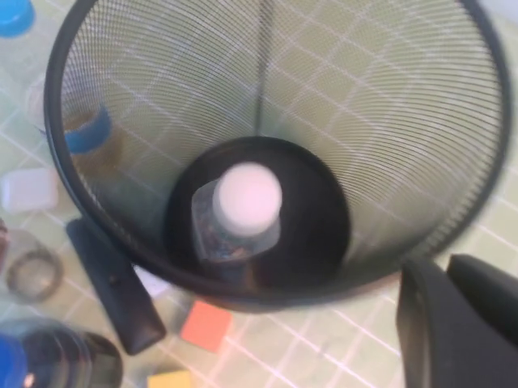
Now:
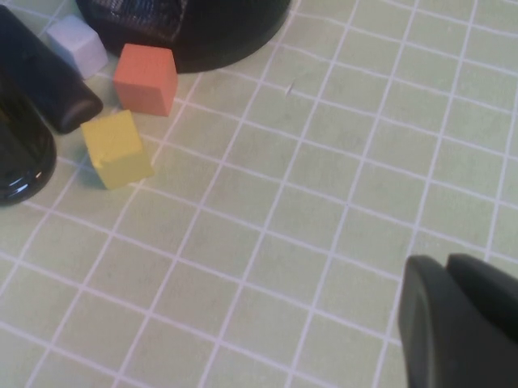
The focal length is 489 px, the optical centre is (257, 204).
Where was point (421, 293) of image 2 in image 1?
on the gripper
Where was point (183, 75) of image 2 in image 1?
[237, 314]
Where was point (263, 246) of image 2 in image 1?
out of view
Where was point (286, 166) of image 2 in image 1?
out of view
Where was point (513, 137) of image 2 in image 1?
out of view
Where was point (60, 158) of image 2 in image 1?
[125, 378]
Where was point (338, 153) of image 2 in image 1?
out of view
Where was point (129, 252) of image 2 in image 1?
out of view
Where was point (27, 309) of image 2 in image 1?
out of view
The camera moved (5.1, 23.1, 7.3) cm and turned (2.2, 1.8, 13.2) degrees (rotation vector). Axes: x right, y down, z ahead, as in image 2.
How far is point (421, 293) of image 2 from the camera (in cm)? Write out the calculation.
Match in image 1: it moves with the camera, so can't triangulate
Depth by eye ≈ 10.0 cm
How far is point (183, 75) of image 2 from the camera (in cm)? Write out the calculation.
Match in image 1: (237, 314)
Lens distortion: small
Without the rotation = (237, 314) rotated by (-2.2, -1.8, -13.2) degrees = (250, 337)
Disparity in y = 337 − 75 = 262 px
Pixels from centre = 337 − 204 = 133 px
Depth = (focal length × move down − pixels from centre × move ahead) / disparity = (489 × 23.1 − 133 × 7.3) / 262 = (11295.9 − 970.9) / 262 = 10325 / 262 = 39.4 cm
